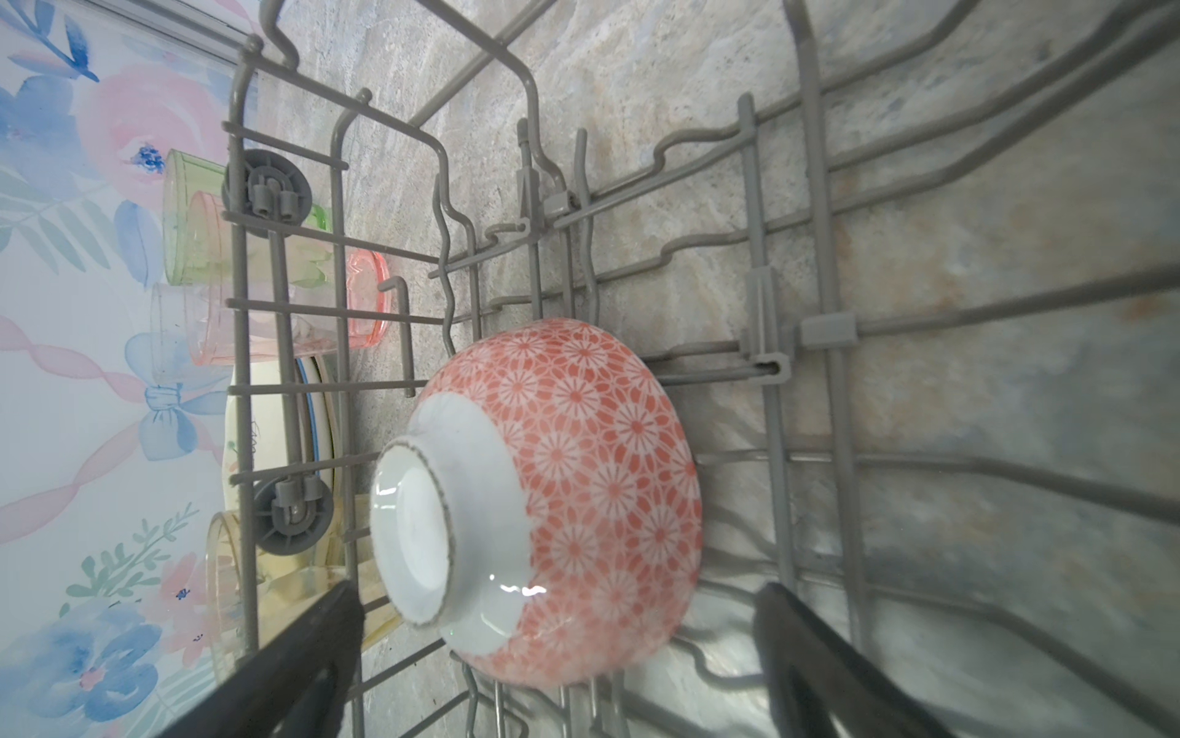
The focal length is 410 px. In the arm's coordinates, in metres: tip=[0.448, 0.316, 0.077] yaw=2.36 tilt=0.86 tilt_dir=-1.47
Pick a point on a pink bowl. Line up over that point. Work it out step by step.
Pink bowl: pixel (593, 486)
Going straight down, the gripper lands at: (559, 602)
Offset right in the picture ≈ 0.006 m
Offset up in the picture ≈ 0.025 m
Picture right, in the arm's axes = (cos(yaw), sin(yaw)) = (cos(2.36), sin(2.36)) = (-0.710, 0.704)
Picture up, in the arm's axes = (-sin(yaw), cos(yaw)) = (-0.704, -0.710)
Move = offset right * picture right + offset up * picture up = 0.006 * (-0.710, 0.704) + 0.025 * (-0.704, -0.710) = (-0.022, -0.014) m
Target = tip + move = (0.448, 0.316) + (-0.022, -0.014) = (0.426, 0.302) m
Distance to move = sqrt((-0.022)^2 + (-0.014)^2) = 0.026 m
Lined up before moving (within 0.02 m)? 0.026 >= 0.02, so no
